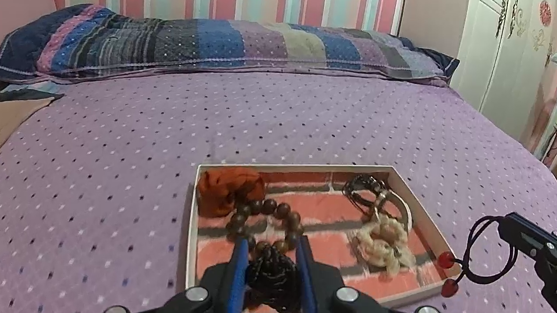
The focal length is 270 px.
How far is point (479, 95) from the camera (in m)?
1.30
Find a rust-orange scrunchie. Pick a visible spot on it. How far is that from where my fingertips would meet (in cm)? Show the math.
Where the fingertips would meet: at (269, 242), depth ≈ 13.1 cm
Rust-orange scrunchie: at (219, 186), depth ≈ 33.7 cm
Ahead = object depth - fingertip depth = 33.7 - 13.1 = 20.6 cm
Right of the fingertips ≈ -6.3 cm
Down from the fingertips ≈ -1.7 cm
Total distance = sqrt(ahead^2 + right^2 + down^2) = sqrt(20.6^2 + (-6.3)^2 + (-1.7)^2) = 21.6 cm
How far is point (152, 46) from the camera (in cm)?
85.5
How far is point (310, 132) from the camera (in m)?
0.59
